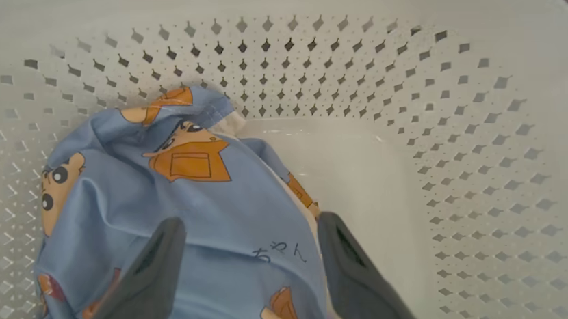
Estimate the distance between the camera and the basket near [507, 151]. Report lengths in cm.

It's 17.6 centimeters away.

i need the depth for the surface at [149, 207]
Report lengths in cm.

Maybe 16.0 centimeters.

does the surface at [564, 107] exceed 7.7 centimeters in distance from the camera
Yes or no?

Yes.

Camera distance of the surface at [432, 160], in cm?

22.6 centimeters or so.

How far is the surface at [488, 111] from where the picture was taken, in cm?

Roughly 17.9 centimeters from the viewpoint.

